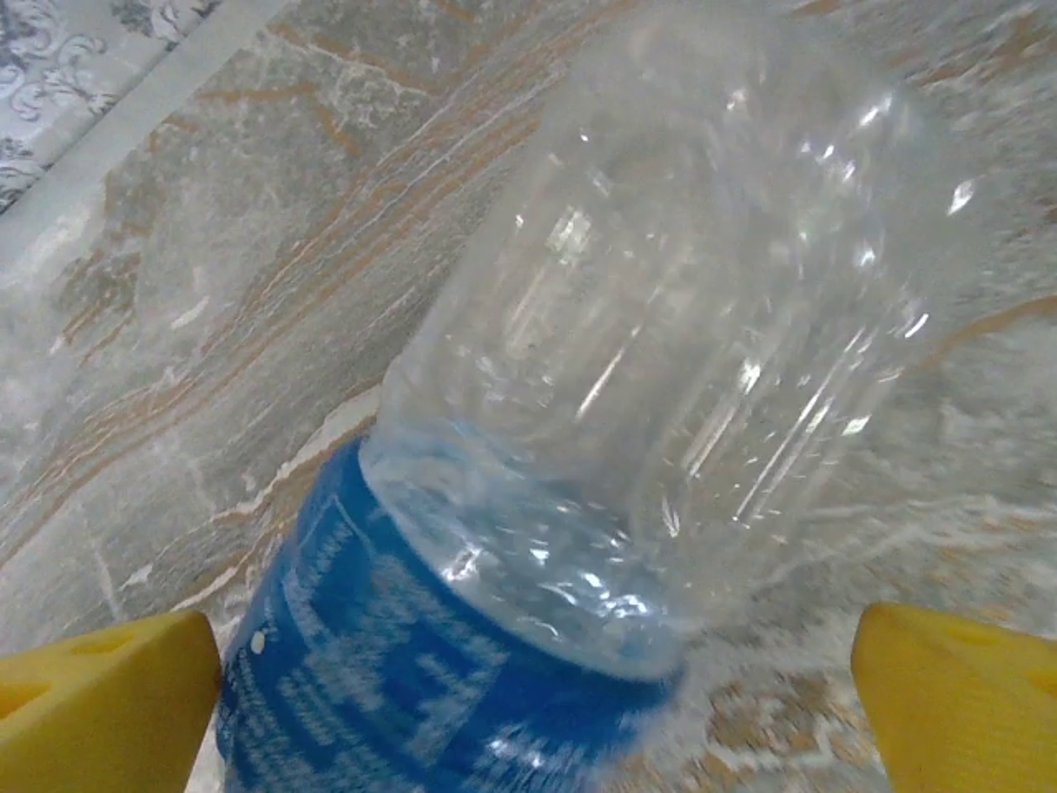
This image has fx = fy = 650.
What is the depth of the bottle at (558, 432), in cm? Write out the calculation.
Physical size ≈ 9.1 cm
Opposite edges: (411, 342), (771, 564)
Size in the image = √((771 − 411)² + (564 − 342)²) = 423 px
Distance = focal length × physical size / size in the image = 650 × 9.1 / 423 = 14.0 cm
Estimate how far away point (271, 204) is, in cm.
16.8
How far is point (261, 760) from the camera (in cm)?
8.0
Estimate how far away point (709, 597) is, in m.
0.127
